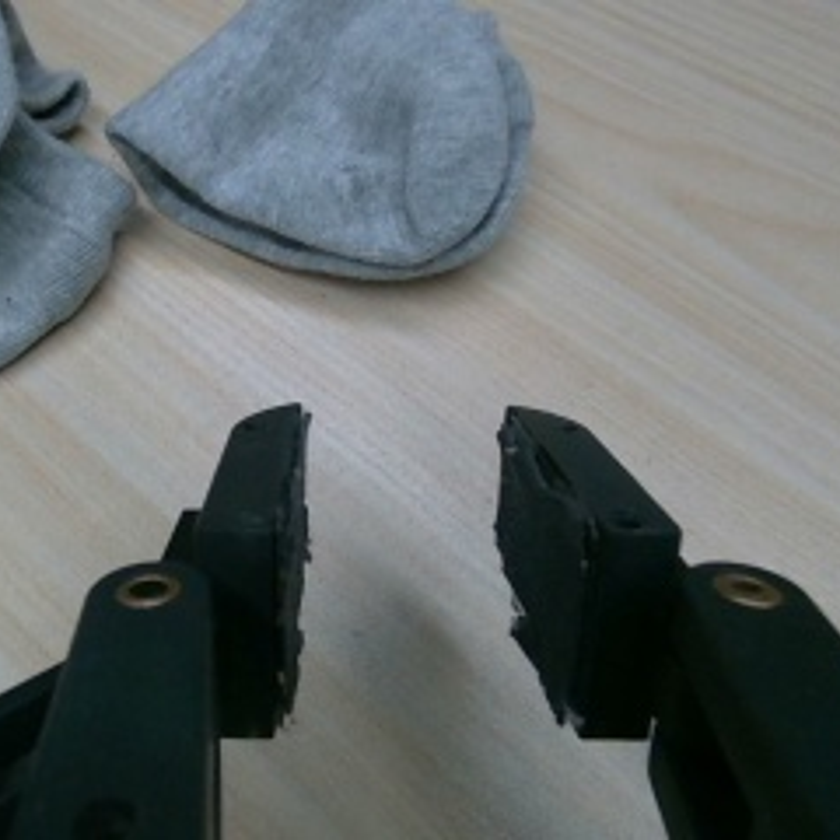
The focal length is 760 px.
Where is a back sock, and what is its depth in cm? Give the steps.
Pixel: (334, 120)
Opposite edges: (113, 140), (530, 140)
Size in pixels = 530 - 113 = 417 px
True size ~ 8.6 cm
Distance = focal length * true size / size in pixels = 760 * 8.6 / 417 = 15.7 cm
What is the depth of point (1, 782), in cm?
6.2
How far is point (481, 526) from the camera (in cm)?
13.5
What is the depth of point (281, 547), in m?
0.073
